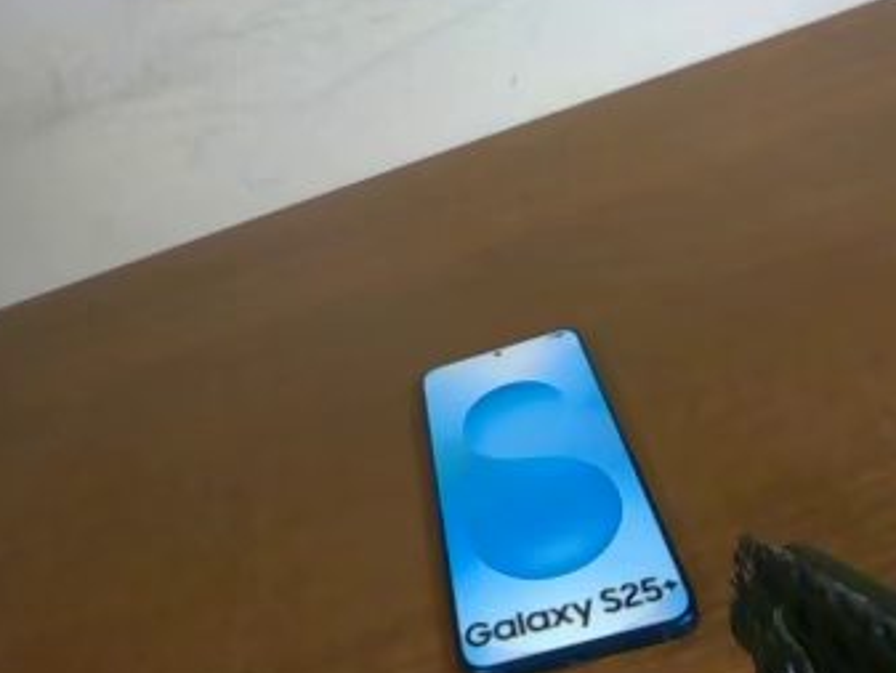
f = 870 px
left or right of the gripper, the phone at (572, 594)? Tell me briefly. Right, as far as I can tell.
how far forward must the claw go to be level with the phone
A rough figure will do. Tell me briefly. 5 inches or so.
tell me up or down in the wrist image to point at the phone
Tell me briefly. Down.
